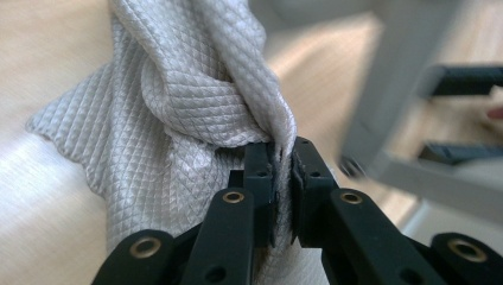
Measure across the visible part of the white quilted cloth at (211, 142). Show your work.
True size ≈ 7.2 cm
Endpoints: (85, 168), (295, 126)
Apparent size = √((295 − 85)² + (168 − 126)²) = 214 px
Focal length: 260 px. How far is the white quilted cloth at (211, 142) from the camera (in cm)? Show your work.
Depth = focal length × true size ÷ apparent size = 260 × 7.2 ÷ 214 = 8.7 cm
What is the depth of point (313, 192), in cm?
7.5
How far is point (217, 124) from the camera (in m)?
0.10
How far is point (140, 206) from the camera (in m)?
0.09
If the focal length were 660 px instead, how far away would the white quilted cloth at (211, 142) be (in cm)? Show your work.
Depth = focal length × true size ÷ apparent size = 660 × 7.2 ÷ 214 = 22.2 cm
